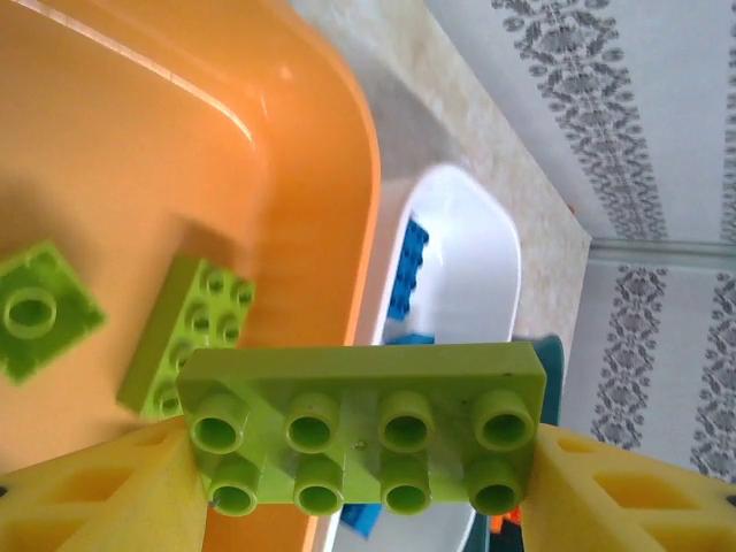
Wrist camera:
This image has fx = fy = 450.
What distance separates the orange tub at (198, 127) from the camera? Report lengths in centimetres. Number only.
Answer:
18.9
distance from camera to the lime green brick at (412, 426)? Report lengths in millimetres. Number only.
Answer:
81
